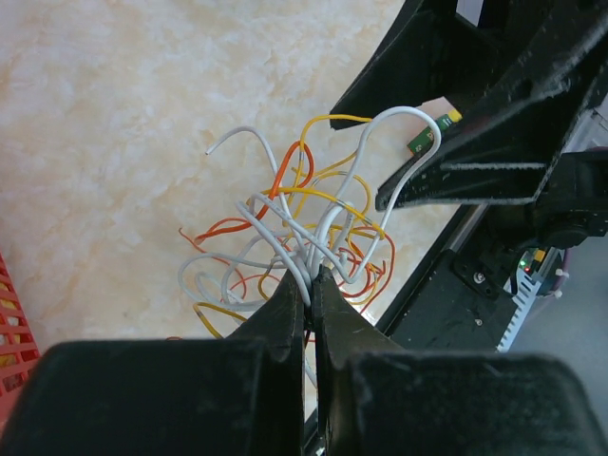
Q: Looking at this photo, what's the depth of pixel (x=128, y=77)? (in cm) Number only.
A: 40.2
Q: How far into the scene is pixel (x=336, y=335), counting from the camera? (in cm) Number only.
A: 8.0
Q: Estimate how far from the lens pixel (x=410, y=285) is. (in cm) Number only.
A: 43.3
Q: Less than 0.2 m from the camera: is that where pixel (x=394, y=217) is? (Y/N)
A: N.
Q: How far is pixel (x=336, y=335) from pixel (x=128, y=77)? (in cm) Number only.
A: 42.5
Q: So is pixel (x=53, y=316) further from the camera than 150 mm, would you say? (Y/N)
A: Y.
